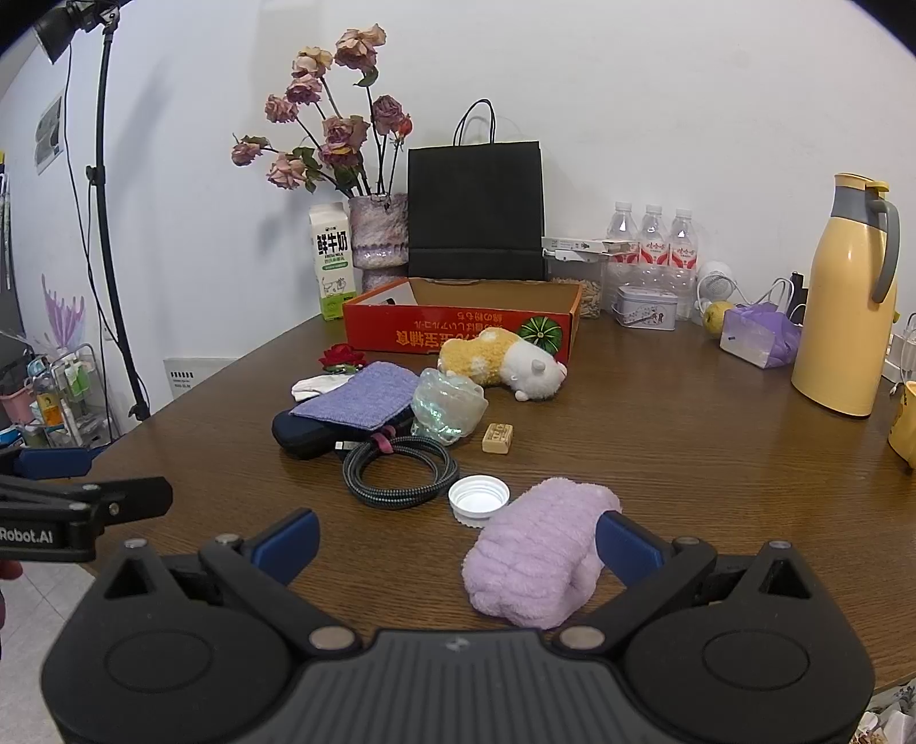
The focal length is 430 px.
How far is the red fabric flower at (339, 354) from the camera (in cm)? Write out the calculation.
Real size ≈ 5.1 cm
Opposite edges: (323, 355), (364, 353)
Size in pixels = √((364 - 323)² + (355 - 353)²) = 41 px
Depth = focal length · real size / size in pixels = 430 · 5.1 / 41 = 53.5 cm
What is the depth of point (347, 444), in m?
0.365
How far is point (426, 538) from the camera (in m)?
0.274
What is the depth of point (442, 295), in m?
0.772
